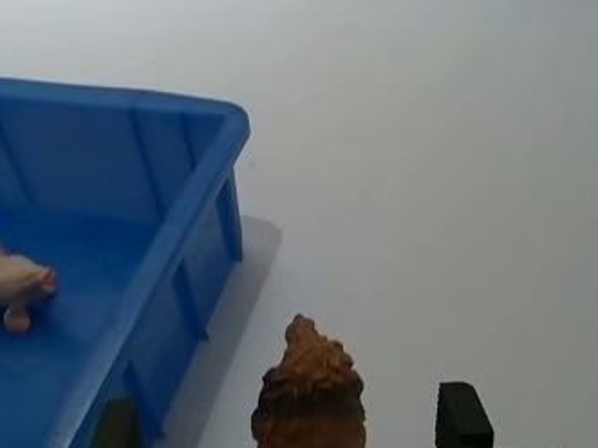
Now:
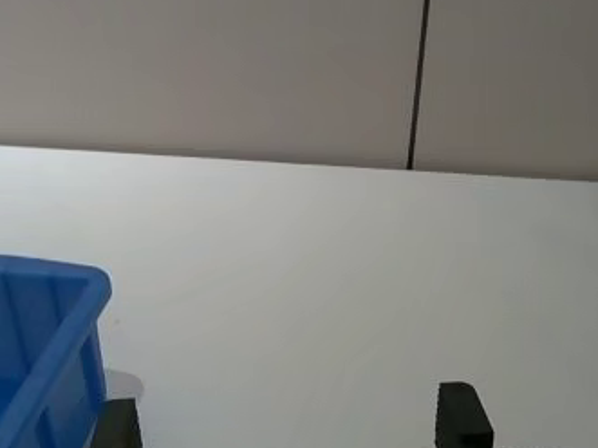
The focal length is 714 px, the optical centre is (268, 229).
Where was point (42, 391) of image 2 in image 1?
[179, 241]
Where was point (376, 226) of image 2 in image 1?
[545, 60]
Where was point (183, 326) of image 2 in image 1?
[323, 170]
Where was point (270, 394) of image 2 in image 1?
[421, 249]
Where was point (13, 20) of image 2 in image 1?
out of view
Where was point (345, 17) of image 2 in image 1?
out of view
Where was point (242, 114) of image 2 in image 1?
out of view
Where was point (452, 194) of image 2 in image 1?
out of view
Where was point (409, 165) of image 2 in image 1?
out of view
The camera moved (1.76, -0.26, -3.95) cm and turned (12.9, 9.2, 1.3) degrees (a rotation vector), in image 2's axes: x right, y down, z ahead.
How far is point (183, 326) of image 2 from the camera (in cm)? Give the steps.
Same point in image 1: (323, 170)
Lens distortion: small
Without the rotation = (323, 170) rotated by (-12.9, -9.2, -1.3) degrees = (208, 332)
Parallax in x = 208 - 183 = 25 px
Pixels from centre = 208 - 268 = -60 px
Depth = (focal length * move right - pixels from centre * move ahead) / parallax = (714 * 1.76 - (-60) * (-3.95)) / 25 = (1256.64 - 237) / 25 = 1019.64 / 25 = 40.8 cm
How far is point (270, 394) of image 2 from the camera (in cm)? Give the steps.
Same point in image 1: (421, 249)
Lens distortion: small
Without the rotation = (421, 249) rotated by (-12.9, -9.2, -1.3) degrees = (309, 410)
Parallax in x = 309 - 270 = 39 px
Pixels from centre = 309 - 268 = 41 px
Depth = (focal length * move right - pixels from centre * move ahead) / parallax = (714 * 1.76 - 41 * (-3.95)) / 39 = (1256.64 - (-161.95)) / 39 = 1418.59 / 39 = 36.4 cm
